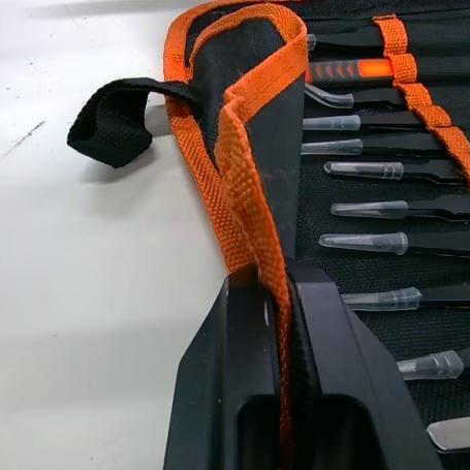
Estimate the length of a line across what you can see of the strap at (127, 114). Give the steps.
Physical span ≈ 2.3 cm
Edges: (104, 86), (151, 142)
Span in the image = √((151 - 104)² + (142 - 86)²) = 73 px
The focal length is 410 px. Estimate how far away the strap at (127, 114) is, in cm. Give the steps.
Distance = focal length · physical span / span in the image = 410 · 2.3 / 73 = 12.9 cm
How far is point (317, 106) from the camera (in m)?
0.155
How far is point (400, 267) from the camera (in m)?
0.118
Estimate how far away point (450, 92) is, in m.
0.162
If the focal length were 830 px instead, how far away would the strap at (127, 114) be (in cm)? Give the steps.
Distance = focal length · physical span / span in the image = 830 · 2.3 / 73 = 26.2 cm
